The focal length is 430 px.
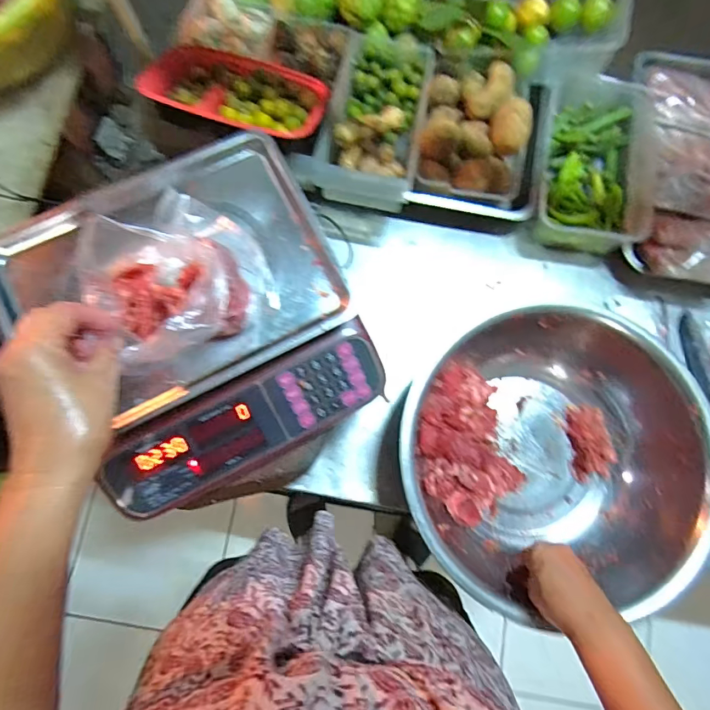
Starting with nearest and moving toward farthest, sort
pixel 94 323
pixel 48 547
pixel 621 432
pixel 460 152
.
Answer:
1. pixel 48 547
2. pixel 94 323
3. pixel 621 432
4. pixel 460 152

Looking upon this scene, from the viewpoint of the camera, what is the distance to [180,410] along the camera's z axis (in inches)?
17.55

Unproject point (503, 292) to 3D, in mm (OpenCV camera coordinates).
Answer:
(233, -98, 681)

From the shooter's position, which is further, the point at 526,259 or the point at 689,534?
the point at 526,259

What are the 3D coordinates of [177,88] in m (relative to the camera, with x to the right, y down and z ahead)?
(-0.227, -0.341, 0.556)

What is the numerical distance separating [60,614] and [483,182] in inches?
26.48

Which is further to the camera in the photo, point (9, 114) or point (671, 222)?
point (671, 222)

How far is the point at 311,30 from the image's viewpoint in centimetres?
66.7

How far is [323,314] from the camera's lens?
1.487 feet

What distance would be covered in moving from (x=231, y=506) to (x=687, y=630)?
1.316 metres

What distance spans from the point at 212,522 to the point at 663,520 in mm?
1041

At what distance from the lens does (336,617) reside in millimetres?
377

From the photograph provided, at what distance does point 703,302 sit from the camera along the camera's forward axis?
0.661 metres

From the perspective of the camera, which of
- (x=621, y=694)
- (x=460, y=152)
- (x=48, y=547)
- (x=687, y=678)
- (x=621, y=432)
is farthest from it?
(x=687, y=678)

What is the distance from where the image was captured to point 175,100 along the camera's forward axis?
21.34 inches

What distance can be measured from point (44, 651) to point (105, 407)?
15.6 cm

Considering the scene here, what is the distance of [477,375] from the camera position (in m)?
0.618

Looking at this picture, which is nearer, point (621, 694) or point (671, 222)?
point (621, 694)

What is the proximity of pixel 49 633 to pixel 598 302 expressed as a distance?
2.441ft

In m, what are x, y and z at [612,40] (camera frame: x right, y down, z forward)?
(0.378, -0.461, 0.638)

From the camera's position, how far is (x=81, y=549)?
104.9cm

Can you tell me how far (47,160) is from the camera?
0.526 metres

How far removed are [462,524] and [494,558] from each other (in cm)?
6.0
